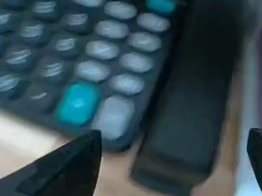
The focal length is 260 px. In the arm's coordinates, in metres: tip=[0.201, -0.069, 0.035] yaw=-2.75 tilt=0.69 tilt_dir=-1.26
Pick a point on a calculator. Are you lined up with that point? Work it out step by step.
Calculator: pixel (83, 39)
Going straight down, the gripper lands at: (175, 145)
Gap right in the picture ≈ -0.050 m
Gap up in the picture ≈ 0.062 m
Picture right, in the arm's axes = (cos(yaw), sin(yaw)) = (cos(-2.75), sin(-2.75)) = (-0.924, -0.382)
Picture up, in the arm's axes = (-sin(yaw), cos(yaw)) = (0.382, -0.924)
Move = gap right × picture right + gap up × picture up = -0.050 × (-0.924, -0.382) + 0.062 × (0.382, -0.924) = (0.070, -0.038) m
Goal = tip + move = (0.201, -0.069) + (0.070, -0.038) = (0.271, -0.107) m
Length of the move = √(0.070² + (-0.038)²) = 0.080 m
Lined up (within 0.02 m)? 0.080 ≥ 0.02, so no
